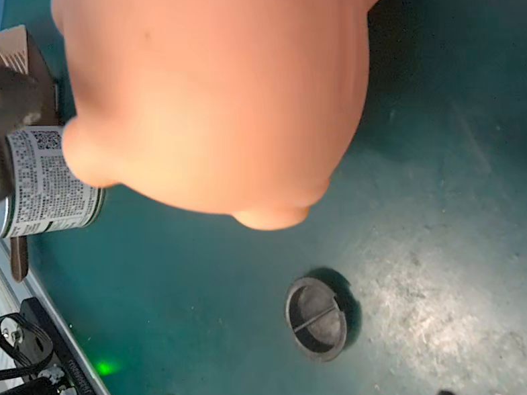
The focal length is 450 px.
What would you say the width of the dark round plug is?
2.5 cm
Quick one: depth of the dark round plug?
A: 20.7 cm B: 34.6 cm
A
